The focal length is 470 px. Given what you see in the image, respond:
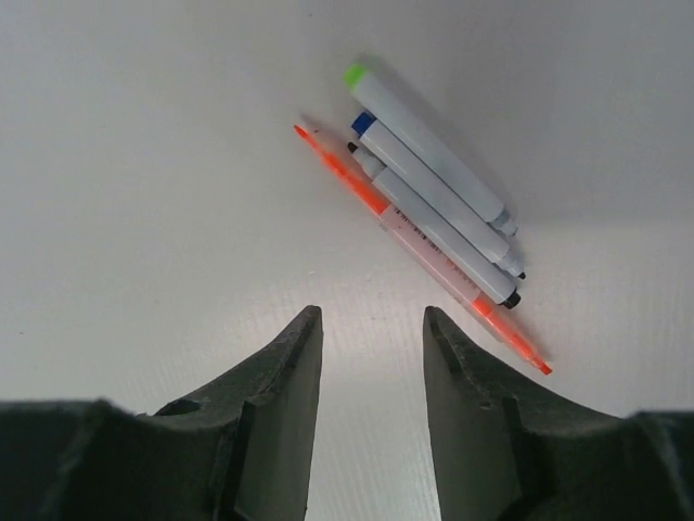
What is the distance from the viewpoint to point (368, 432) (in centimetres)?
22.2

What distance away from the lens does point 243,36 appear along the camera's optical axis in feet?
0.563

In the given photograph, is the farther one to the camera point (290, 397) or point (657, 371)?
point (657, 371)

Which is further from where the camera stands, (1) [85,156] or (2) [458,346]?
(1) [85,156]

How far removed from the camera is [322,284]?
20.0cm

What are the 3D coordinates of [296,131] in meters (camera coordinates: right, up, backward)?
(-0.018, 0.048, -0.176)

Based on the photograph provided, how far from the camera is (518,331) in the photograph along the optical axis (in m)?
0.183

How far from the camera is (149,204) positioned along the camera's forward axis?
20.8cm

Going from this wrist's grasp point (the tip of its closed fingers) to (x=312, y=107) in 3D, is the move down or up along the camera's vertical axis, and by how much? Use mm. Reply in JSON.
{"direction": "up", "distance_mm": 73}

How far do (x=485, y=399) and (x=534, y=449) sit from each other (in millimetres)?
31

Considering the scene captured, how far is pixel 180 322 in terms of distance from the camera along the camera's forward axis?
22.7cm

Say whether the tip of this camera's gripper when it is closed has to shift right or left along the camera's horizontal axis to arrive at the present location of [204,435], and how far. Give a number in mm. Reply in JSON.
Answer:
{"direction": "left", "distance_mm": 22}

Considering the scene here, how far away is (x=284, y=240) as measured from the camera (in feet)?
0.645

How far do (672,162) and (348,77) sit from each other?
11.4 centimetres

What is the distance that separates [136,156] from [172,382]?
0.113 m

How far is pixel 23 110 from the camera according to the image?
0.207 metres

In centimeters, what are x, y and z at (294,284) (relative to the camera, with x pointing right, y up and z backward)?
(-2.2, -1.1, -20.3)

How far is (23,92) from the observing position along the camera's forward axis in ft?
0.670

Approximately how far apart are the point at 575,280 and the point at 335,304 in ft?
0.317

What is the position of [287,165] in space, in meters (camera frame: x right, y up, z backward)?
(-0.023, 0.037, -0.185)

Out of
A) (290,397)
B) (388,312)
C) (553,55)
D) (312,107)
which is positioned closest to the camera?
(290,397)

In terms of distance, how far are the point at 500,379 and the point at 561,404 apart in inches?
0.58

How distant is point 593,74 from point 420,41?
0.190ft

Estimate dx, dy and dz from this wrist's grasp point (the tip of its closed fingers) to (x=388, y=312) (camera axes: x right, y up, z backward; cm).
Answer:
(0.9, -0.5, -4.7)

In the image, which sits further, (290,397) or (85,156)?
(85,156)

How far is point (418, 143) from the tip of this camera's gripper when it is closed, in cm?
6.2

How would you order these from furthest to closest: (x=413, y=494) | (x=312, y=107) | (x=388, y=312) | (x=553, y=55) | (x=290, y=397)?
(x=413, y=494), (x=388, y=312), (x=312, y=107), (x=553, y=55), (x=290, y=397)
